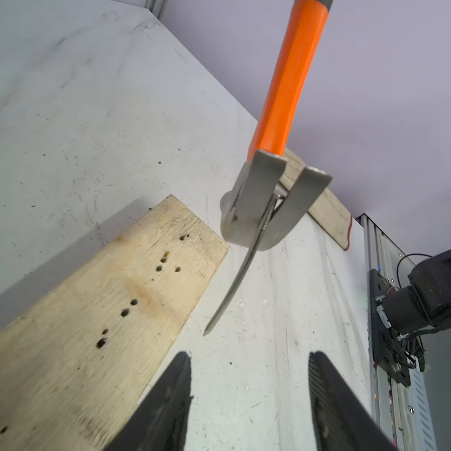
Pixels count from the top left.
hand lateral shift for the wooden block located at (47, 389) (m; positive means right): -0.106
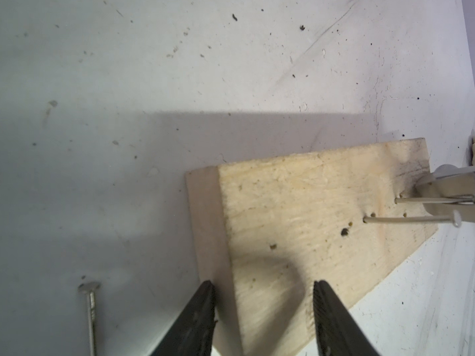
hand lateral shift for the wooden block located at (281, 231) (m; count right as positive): 0.005
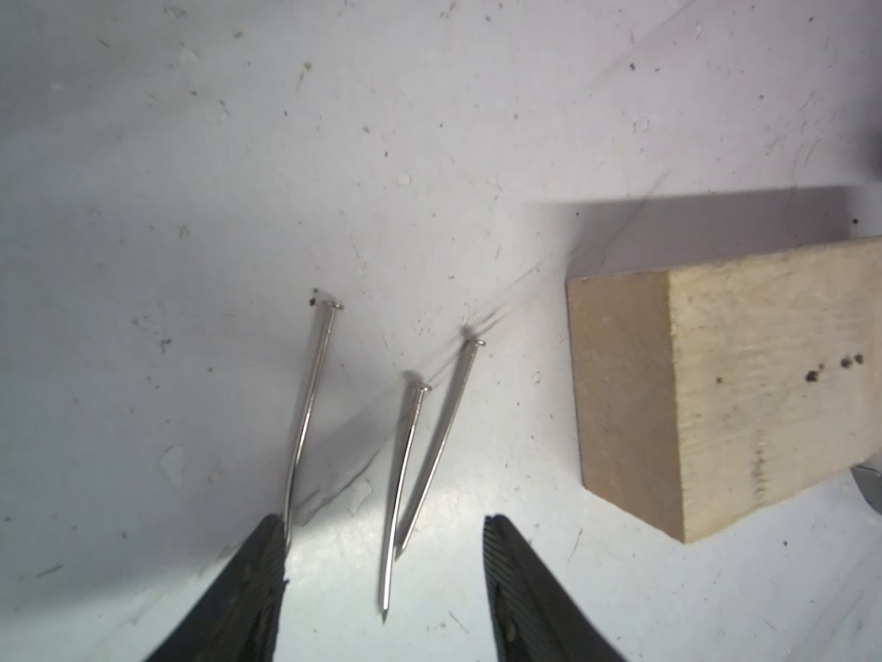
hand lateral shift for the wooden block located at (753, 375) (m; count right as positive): 0.119
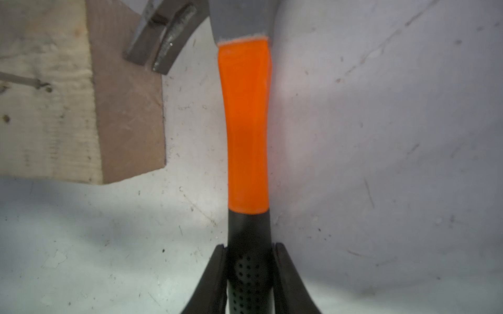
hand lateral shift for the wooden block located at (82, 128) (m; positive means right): -0.074
